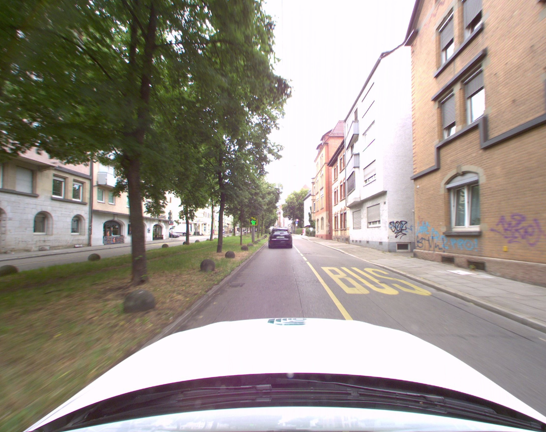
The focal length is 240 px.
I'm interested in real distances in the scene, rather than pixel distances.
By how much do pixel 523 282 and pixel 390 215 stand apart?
28.8ft

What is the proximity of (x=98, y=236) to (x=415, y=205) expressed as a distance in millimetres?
27998

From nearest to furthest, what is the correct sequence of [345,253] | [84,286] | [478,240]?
1. [84,286]
2. [478,240]
3. [345,253]

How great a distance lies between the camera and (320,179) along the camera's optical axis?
3921cm

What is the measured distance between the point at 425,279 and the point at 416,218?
5682 millimetres

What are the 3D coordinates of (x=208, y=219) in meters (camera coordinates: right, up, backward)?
(-16.82, -1.02, -63.99)

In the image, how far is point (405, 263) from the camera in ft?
31.9

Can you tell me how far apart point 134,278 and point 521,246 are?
400 inches

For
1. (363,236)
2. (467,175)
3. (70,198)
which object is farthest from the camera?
(70,198)

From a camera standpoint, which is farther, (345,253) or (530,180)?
(345,253)

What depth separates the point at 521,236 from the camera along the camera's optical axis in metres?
6.20

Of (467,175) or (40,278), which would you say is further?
(467,175)

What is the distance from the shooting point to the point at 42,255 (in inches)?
651

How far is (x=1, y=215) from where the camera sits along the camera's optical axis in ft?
55.5

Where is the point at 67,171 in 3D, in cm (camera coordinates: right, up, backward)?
(-1742, 366, -2154)

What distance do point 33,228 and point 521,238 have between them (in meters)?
27.5

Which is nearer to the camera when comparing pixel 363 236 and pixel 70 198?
pixel 363 236

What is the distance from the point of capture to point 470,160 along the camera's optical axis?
26.6 feet

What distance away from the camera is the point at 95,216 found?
24563mm

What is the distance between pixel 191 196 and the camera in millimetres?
16155

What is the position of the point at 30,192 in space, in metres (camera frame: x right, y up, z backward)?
(-17.88, 1.68, -18.75)

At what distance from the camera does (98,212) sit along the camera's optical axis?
24.9 meters

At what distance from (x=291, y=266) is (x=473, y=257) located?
6.42 m
